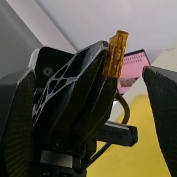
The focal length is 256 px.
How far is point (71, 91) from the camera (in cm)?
10.5
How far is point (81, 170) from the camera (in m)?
0.13
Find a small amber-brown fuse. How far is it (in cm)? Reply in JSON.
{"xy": [117, 55], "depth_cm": 9.6}
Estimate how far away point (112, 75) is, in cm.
9.8
